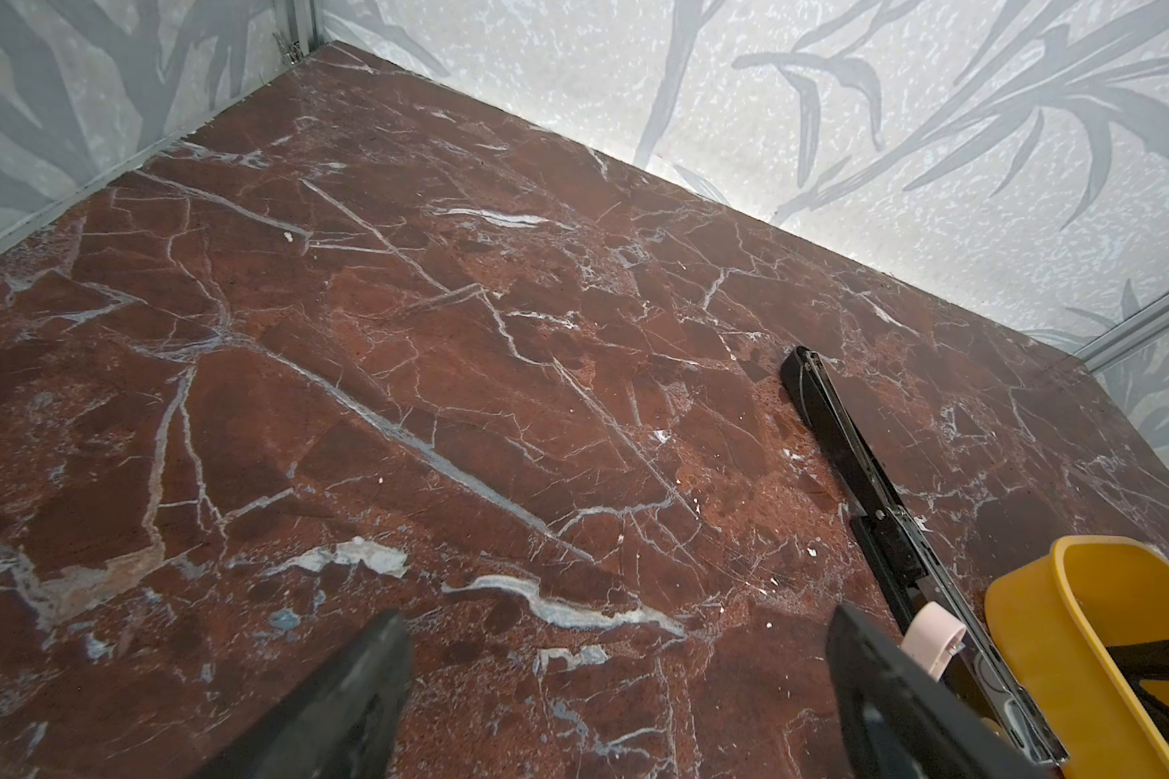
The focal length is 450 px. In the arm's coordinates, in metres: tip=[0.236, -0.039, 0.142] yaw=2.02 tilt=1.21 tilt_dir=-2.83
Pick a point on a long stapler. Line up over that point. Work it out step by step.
Long stapler: at (844, 450)
Where the gripper would land: (496, 719)
Gap right in the image ≈ 0.234 m
Gap up in the image ≈ 0.164 m
Image right, in the arm's axes = (cos(yaw), sin(yaw)) = (cos(2.02), sin(2.02)) = (-0.434, 0.901)
Image up, in the arm's axes = (-sin(yaw), cos(yaw)) = (-0.901, -0.434)
Move = gap right × image right + gap up × image up = 0.234 × (-0.434, 0.901) + 0.164 × (-0.901, -0.434) = (-0.249, 0.140) m
Target = tip + move = (0.236, -0.039) + (-0.249, 0.140) = (-0.013, 0.101) m
Length of the move = √((-0.249)² + 0.140²) = 0.286 m
Lined up before the move (within 0.02 m)? 0.286 ≥ 0.02, so no
